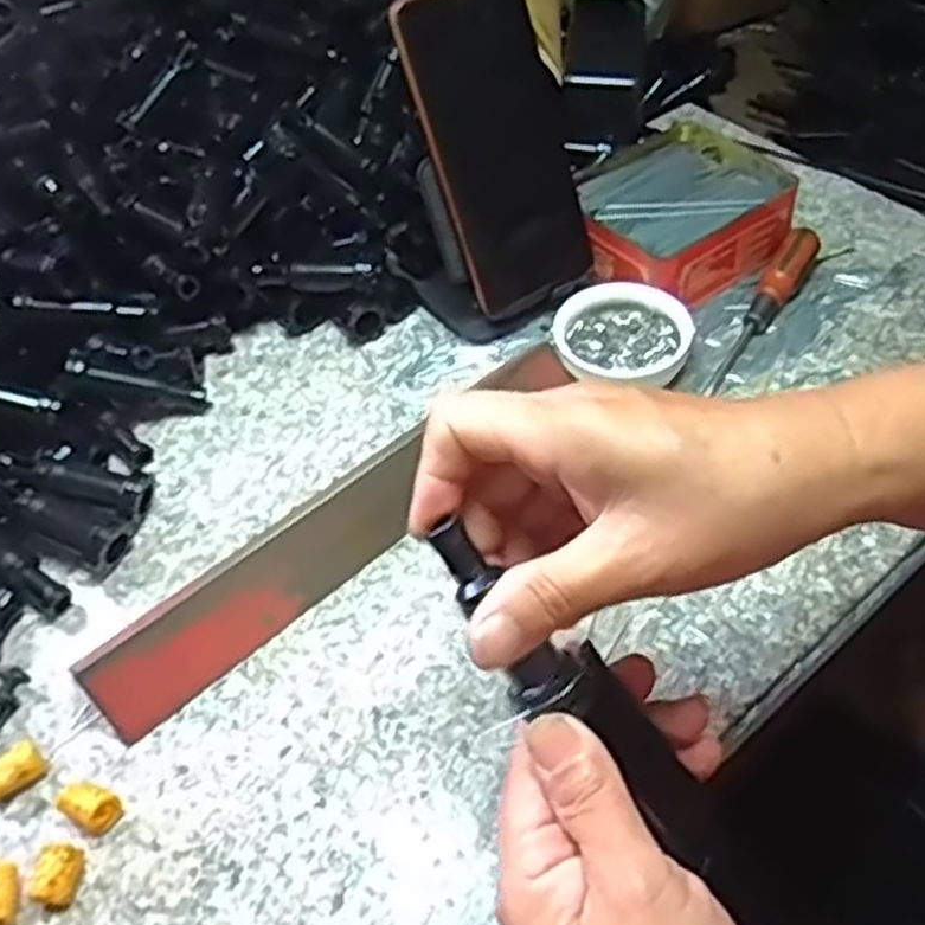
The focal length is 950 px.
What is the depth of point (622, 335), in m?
0.50
